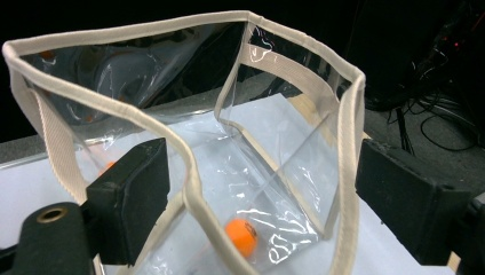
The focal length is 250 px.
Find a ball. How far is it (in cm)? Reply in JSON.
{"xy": [240, 236], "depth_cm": 25.7}
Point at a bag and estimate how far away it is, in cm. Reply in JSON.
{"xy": [296, 142], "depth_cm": 40.1}
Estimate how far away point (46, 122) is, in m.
0.184
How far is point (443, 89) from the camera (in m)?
1.620
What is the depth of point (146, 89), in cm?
27.0
